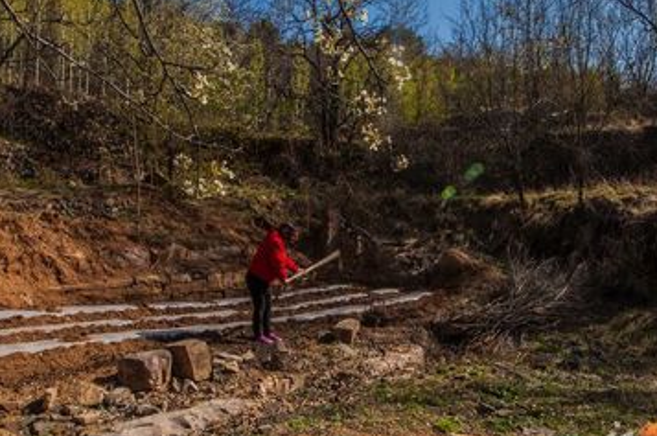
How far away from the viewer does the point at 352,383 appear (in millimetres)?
6451

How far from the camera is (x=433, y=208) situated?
674 inches

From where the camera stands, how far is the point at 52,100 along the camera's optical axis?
19426mm

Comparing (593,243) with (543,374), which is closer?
(543,374)

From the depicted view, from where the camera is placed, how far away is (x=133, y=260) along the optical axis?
41.1 feet

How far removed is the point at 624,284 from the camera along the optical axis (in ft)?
35.9

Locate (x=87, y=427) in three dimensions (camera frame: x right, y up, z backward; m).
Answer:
(-1.80, -1.58, -4.89)

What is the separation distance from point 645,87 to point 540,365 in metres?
16.8

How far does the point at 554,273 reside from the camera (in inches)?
403

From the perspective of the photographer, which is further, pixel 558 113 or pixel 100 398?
pixel 558 113

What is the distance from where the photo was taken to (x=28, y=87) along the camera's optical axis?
20049 mm

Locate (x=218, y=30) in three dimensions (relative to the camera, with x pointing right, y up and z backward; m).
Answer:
(-2.99, 5.18, -17.88)

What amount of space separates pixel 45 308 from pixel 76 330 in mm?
1579

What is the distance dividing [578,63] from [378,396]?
1532 centimetres

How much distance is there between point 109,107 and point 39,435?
13394 mm

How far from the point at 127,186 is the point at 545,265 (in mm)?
10220

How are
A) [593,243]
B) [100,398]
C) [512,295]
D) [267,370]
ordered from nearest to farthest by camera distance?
[100,398] < [267,370] < [512,295] < [593,243]

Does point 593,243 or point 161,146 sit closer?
point 593,243

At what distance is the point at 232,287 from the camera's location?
12.4 meters

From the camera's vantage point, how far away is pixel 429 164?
1962 cm

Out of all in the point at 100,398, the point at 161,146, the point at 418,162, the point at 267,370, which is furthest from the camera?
the point at 418,162

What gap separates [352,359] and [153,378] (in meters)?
2.28

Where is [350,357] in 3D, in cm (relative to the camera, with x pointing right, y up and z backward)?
(27, -164, -728)
